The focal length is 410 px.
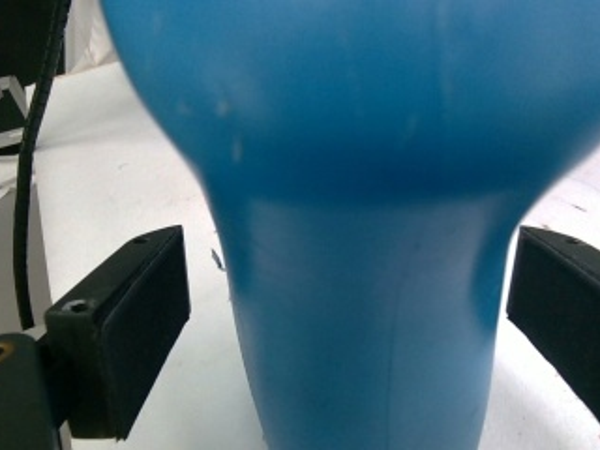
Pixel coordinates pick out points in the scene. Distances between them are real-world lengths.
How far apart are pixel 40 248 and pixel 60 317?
4.748ft

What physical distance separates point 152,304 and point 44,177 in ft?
0.98

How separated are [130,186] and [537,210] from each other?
26.9 cm

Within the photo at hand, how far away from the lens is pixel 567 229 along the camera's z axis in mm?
220

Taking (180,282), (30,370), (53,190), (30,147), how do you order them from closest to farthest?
(30,370) → (180,282) → (53,190) → (30,147)

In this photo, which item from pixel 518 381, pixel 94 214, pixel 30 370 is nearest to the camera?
pixel 30 370

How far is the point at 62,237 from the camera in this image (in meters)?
0.26

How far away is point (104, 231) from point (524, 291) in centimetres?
24.1

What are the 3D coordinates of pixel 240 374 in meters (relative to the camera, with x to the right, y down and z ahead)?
(-0.025, 0.063, 0.173)

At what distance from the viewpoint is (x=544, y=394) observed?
15.2cm

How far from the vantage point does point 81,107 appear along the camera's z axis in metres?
0.43

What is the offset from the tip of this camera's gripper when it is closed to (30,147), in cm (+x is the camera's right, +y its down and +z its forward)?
(-24.6, -7.4, 24.6)

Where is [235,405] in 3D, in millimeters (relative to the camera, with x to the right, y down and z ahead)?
(-26, 72, 163)

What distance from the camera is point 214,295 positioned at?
20.9cm

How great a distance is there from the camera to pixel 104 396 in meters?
0.07

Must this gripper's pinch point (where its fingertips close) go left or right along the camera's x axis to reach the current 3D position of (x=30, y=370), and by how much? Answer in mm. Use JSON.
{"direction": "left", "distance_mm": 49}

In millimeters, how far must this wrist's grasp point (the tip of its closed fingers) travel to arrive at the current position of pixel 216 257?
133

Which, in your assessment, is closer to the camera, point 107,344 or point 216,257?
point 107,344

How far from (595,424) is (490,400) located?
3.5cm

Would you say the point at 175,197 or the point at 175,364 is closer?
the point at 175,364

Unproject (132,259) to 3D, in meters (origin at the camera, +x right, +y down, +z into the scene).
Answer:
(-0.034, 0.007, 0.084)

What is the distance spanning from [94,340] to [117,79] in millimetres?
493

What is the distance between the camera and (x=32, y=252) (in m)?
1.28

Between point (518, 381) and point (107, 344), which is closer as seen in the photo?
point (107, 344)

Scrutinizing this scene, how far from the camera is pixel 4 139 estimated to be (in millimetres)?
1604

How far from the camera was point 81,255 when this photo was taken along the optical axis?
9.57 inches

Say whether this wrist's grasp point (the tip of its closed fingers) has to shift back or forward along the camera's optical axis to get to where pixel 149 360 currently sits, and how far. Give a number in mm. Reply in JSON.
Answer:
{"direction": "back", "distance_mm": 32}
